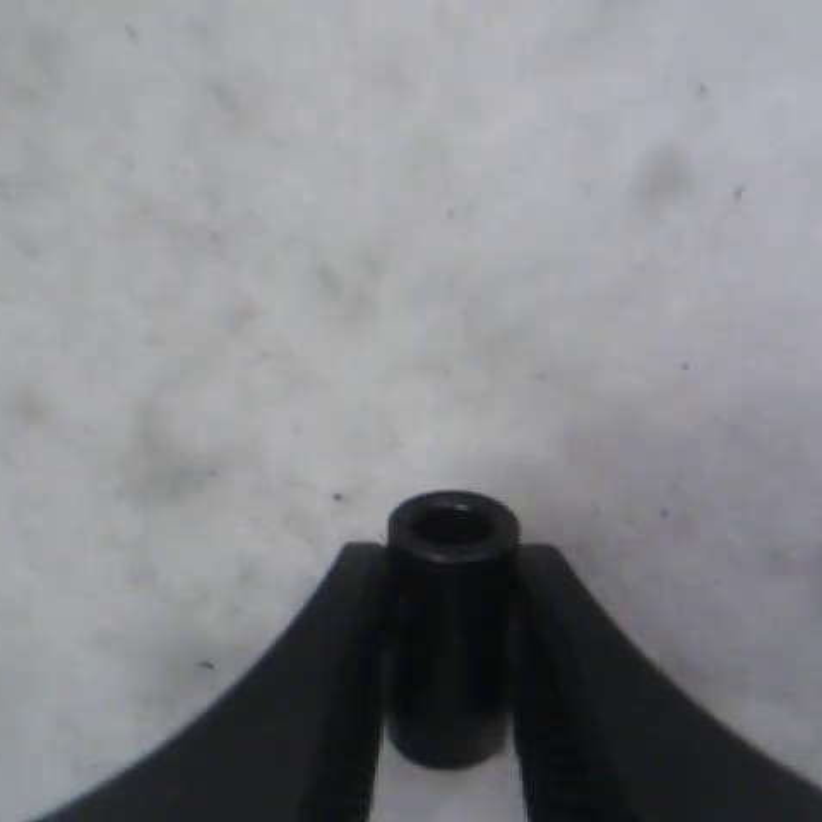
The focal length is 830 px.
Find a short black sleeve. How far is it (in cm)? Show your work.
Position in the image: (452, 608)
Edges: (452, 492), (452, 769)
Size in the image = 769 - 492 = 277 px
True size ≈ 3.7 cm
Depth = focal length × true size / size in the image = 830 × 3.7 / 277 = 11.1 cm
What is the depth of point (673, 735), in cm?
7.2
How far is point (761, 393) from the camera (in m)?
0.174
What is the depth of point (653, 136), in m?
0.168
